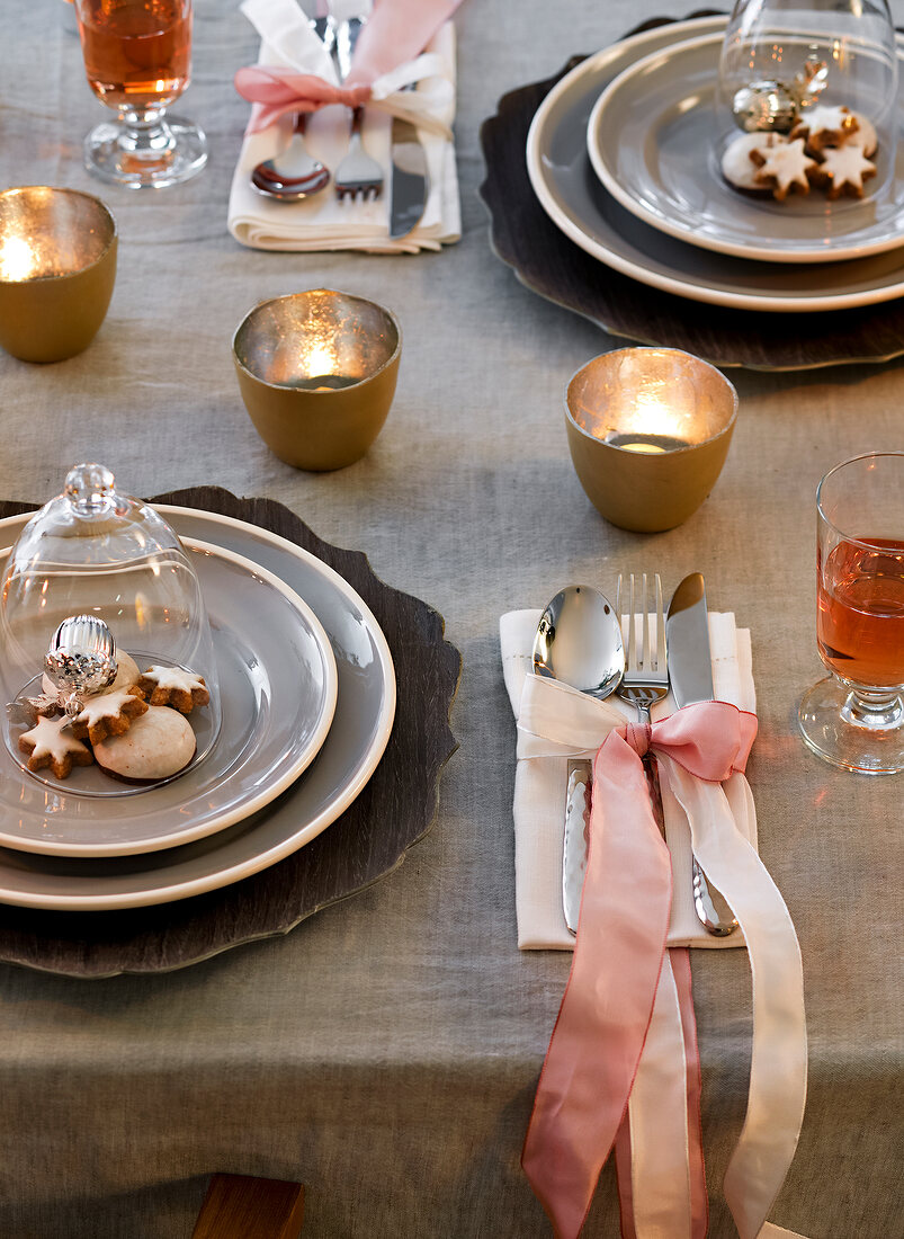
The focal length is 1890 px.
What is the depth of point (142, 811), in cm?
84.7
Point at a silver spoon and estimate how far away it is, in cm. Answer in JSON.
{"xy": [589, 671], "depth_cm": 93.6}
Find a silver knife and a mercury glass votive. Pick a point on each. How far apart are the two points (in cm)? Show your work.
Silver knife: at (685, 694), depth ~ 92.8 cm
Mercury glass votive: at (649, 434), depth ~ 107.4 cm
Offset across the image ~ 14.2 cm
Depth offset = 107.4 - 92.8 = 14.6 cm
Total distance = sqrt(offset across the image**2 + depth offset**2) = sqrt(14.2**2 + 14.6**2) = 20.4 cm
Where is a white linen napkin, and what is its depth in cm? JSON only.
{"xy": [554, 781], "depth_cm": 89.9}
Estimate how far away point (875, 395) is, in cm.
114.5
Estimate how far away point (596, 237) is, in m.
1.191
